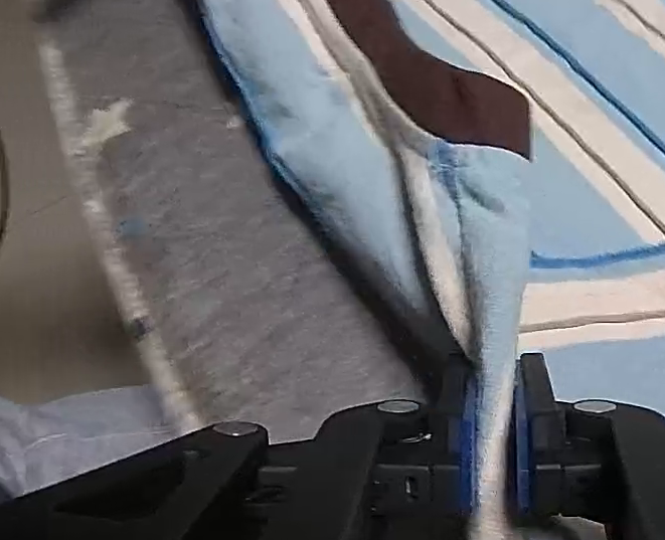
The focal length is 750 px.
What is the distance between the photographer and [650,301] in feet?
0.705

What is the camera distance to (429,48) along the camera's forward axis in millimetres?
298

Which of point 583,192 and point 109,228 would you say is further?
point 109,228

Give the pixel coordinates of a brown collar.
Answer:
(422, 77)

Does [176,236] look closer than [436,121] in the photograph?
No

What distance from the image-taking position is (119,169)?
29.6 centimetres

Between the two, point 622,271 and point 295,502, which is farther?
point 622,271

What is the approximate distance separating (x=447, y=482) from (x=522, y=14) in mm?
255

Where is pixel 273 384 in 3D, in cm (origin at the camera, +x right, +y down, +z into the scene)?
(-1.9, 3.6, 23.5)

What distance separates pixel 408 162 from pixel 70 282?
3.432 ft

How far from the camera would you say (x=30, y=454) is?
33.9 cm

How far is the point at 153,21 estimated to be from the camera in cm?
34.8

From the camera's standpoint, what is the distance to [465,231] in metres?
0.171

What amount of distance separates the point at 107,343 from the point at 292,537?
105.2 centimetres

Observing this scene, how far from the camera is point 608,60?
11.10 inches

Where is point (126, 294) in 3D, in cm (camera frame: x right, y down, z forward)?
(-7.4, 0.9, 26.2)

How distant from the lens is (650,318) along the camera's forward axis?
21.2 cm

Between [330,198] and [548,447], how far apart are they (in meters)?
0.115
